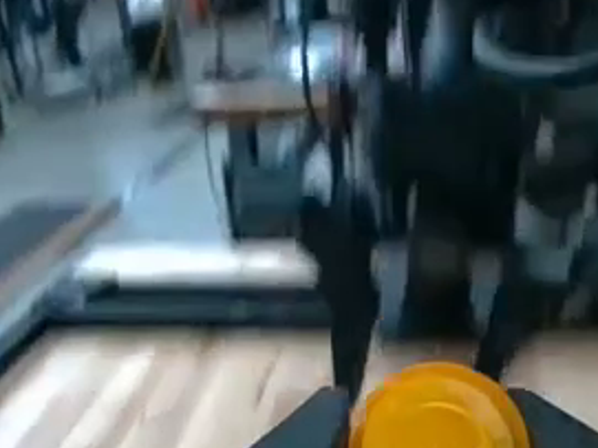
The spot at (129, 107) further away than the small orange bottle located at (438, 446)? Yep
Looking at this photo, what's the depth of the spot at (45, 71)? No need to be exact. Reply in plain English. The depth is 19 feet.
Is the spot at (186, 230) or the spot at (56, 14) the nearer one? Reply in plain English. The spot at (186, 230) is closer to the camera.
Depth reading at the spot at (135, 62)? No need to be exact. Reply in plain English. Close to 19 feet.
